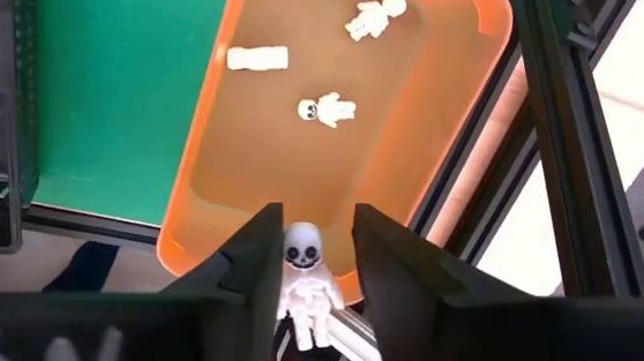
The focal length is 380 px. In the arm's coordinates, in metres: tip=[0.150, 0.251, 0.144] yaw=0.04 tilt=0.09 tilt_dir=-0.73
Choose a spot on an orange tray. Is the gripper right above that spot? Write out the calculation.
Orange tray: at (455, 73)
Where the gripper would land: (284, 94)
Offset right in the picture ≈ 0.089 m
Offset up in the picture ≈ 0.020 m
Picture right, in the arm's axes = (cos(yaw), sin(yaw)) = (cos(0.04), sin(0.04)) = (0.999, 0.040)
Picture up, in the arm's axes = (-sin(yaw), cos(yaw)) = (-0.040, 0.999)
Move = offset right × picture right + offset up × picture up = 0.089 × (0.999, 0.040) + 0.020 × (-0.040, 0.999) = (0.088, 0.024) m
Goal = tip + move = (0.150, 0.251) + (0.088, 0.024) = (0.238, 0.275) m
Distance to move = √(0.088² + 0.024²) = 0.091 m
Lined up (within 0.02 m)? 0.091 ≥ 0.02, so no
